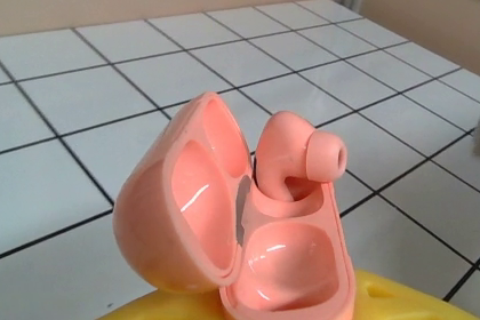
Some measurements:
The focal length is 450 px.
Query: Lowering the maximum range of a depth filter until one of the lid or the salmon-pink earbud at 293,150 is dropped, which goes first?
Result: the salmon-pink earbud
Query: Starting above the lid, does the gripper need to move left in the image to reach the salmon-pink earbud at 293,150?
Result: no
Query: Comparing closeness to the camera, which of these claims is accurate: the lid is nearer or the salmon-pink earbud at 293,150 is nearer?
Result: the lid is nearer
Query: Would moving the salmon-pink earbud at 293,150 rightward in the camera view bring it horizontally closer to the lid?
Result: no
